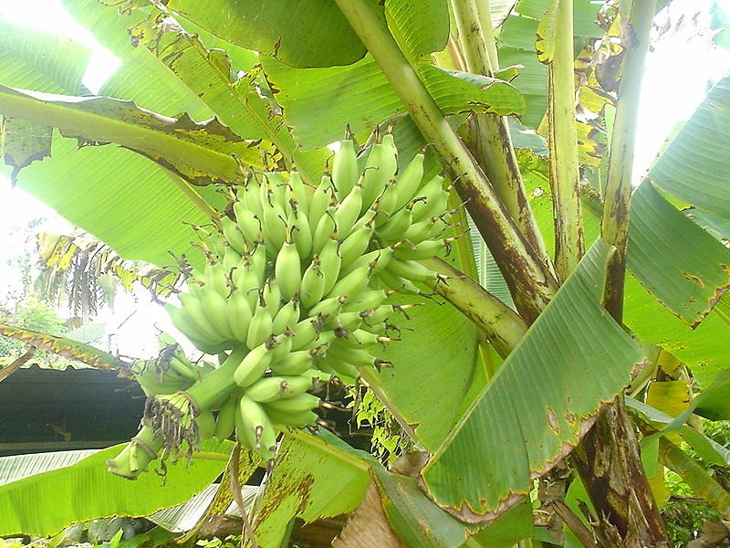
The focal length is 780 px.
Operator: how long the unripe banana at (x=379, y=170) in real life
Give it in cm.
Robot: 12.9 centimeters
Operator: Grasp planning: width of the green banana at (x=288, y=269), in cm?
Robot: 3.8 centimeters
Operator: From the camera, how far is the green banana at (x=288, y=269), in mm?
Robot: 1071 millimeters
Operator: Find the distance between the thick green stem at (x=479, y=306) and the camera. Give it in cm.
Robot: 141.3 centimeters
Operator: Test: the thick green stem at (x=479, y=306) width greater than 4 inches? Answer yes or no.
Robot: no
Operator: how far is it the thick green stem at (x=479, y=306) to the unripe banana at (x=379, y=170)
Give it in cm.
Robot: 34.5 centimeters
